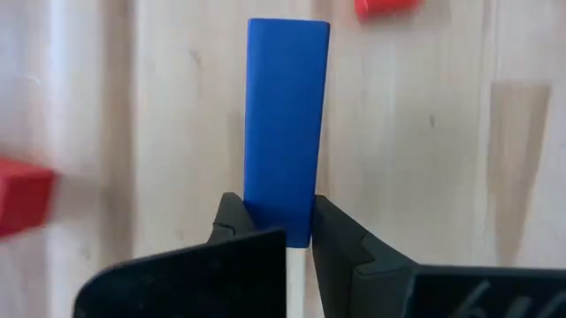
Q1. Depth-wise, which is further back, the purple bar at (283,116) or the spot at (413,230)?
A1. the spot at (413,230)

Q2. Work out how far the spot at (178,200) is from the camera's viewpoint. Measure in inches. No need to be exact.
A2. 6 inches

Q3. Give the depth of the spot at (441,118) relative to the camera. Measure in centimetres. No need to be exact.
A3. 15 centimetres

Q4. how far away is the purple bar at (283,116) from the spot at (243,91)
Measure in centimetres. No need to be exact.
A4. 7 centimetres

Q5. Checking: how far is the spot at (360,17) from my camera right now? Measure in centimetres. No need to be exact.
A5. 15 centimetres

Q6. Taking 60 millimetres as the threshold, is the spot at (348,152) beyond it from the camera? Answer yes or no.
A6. yes

